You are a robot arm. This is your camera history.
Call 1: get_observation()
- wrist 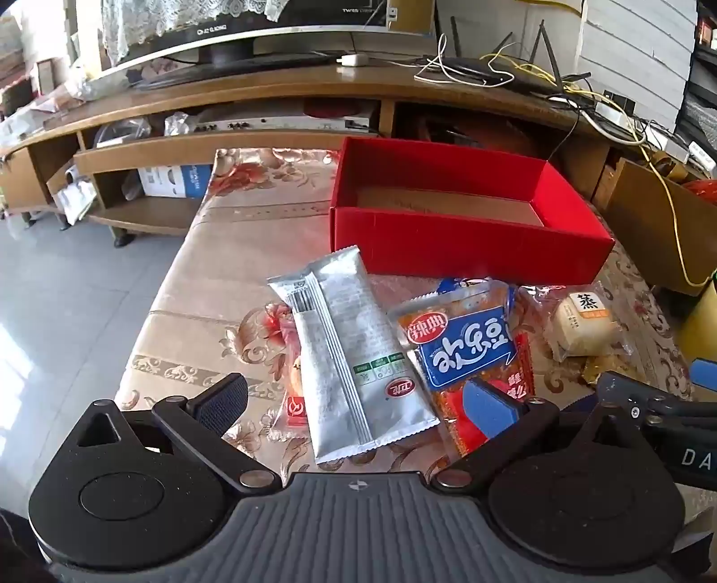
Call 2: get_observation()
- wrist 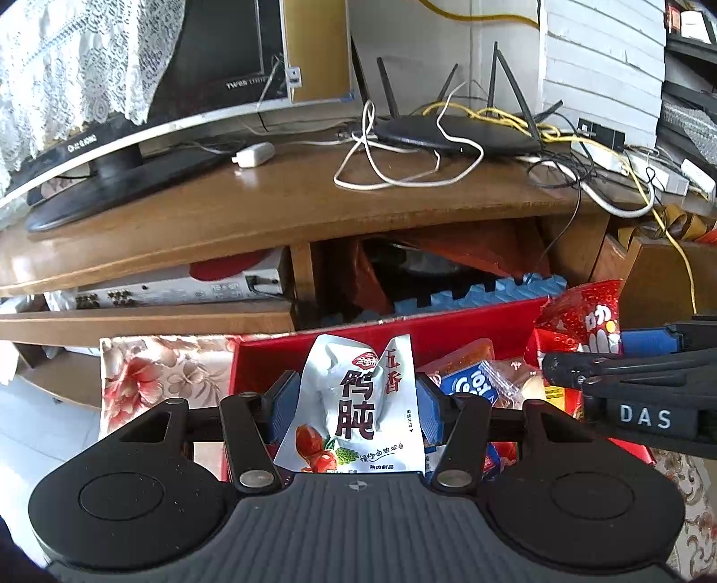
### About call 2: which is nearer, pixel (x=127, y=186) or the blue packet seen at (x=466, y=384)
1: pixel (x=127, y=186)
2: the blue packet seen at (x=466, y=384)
2

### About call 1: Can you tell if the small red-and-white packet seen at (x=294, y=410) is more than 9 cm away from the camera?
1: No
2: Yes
2

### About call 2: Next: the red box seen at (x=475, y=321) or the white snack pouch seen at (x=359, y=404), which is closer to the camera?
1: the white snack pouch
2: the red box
1

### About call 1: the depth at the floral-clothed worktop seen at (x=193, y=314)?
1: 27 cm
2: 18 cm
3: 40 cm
1

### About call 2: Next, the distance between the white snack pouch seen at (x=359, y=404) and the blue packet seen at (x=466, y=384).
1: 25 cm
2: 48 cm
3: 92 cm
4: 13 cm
4

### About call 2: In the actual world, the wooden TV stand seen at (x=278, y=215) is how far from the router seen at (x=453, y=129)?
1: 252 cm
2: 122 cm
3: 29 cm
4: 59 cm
3

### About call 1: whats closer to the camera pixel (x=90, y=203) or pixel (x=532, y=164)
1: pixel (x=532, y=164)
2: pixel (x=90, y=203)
1

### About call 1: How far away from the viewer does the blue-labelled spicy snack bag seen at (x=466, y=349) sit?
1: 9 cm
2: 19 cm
2

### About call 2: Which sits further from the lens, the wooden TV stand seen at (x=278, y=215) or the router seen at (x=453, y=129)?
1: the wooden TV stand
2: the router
2

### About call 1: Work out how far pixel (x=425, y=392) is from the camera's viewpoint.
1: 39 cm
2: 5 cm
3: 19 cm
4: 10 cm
3

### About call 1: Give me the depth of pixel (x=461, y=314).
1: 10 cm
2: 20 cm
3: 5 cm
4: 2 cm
2

